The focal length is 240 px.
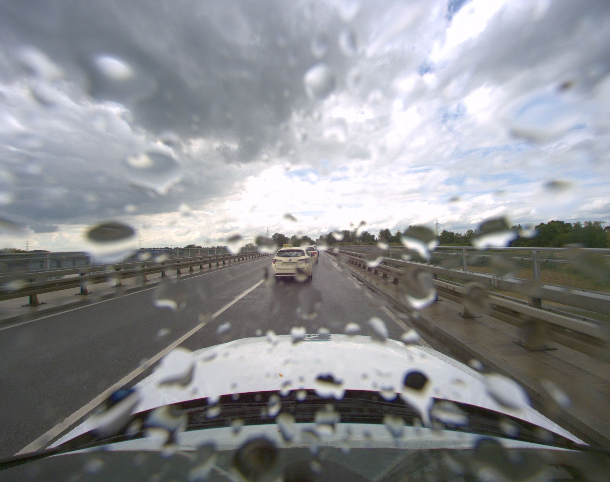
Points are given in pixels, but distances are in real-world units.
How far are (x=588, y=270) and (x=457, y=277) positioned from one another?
11268 centimetres

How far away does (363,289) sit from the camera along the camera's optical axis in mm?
7882

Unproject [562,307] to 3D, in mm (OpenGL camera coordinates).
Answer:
(30683, -7873, -28033)

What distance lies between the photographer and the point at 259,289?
820 cm

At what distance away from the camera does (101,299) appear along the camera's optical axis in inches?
283

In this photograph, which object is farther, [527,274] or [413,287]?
[413,287]

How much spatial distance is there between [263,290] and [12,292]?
19.4 feet

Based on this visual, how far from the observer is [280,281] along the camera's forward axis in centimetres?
998

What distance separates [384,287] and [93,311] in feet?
25.8

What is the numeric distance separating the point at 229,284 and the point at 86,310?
4262 millimetres

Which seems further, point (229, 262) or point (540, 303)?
point (540, 303)

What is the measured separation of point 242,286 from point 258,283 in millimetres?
875

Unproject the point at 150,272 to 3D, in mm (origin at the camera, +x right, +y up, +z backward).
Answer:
(-6534, -1334, -10250)

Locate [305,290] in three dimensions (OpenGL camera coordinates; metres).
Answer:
(0.03, -1.63, -8.01)

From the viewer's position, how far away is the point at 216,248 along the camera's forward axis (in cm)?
2629

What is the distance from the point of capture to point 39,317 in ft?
18.0

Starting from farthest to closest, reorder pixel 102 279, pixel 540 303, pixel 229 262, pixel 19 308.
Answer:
1. pixel 540 303
2. pixel 229 262
3. pixel 102 279
4. pixel 19 308

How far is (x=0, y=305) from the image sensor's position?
6.29 metres

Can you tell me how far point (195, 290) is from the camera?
330 inches

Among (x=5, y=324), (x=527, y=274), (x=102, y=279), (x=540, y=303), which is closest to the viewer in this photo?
(x=527, y=274)

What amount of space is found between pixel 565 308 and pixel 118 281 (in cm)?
4302

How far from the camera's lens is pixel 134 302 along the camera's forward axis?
6616 millimetres

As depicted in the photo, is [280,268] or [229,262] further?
[229,262]
